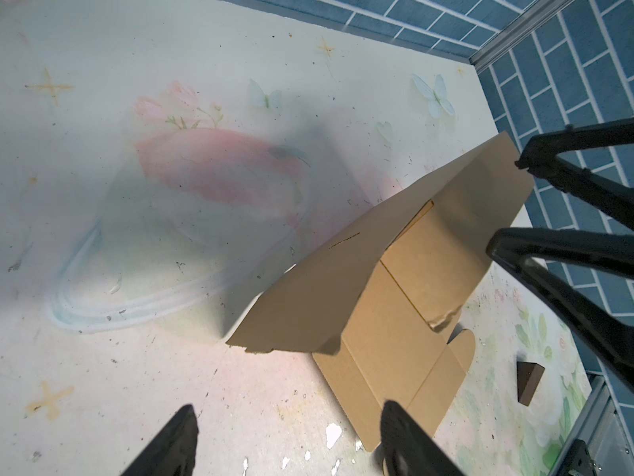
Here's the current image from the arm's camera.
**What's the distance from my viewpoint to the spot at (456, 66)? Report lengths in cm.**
60.8 cm

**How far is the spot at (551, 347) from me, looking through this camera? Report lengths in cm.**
54.9 cm

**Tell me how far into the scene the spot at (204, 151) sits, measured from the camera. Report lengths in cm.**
25.0 cm

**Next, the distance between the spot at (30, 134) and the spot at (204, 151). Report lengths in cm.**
12.4 cm

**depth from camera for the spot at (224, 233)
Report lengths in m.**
0.241 m

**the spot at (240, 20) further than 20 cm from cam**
yes

